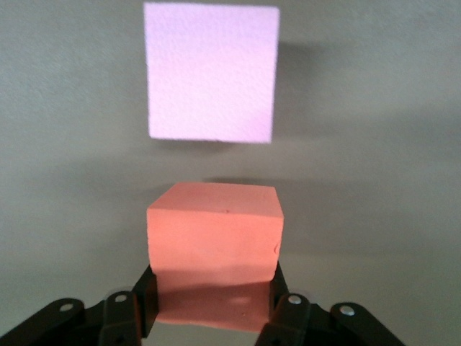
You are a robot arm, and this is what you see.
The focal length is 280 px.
Query: the orange block at (215, 233) how wide
Use a full sentence.
Result: To fit around the orange block at (215, 233), the fingers should spread 5.7 cm.
Query: I'd like to know the distance between the pink block at (212, 53) and the orange block at (215, 233). Reply in plain English.
Result: Straight-line distance, the pink block at (212, 53) to the orange block at (215, 233): 7.9 cm.
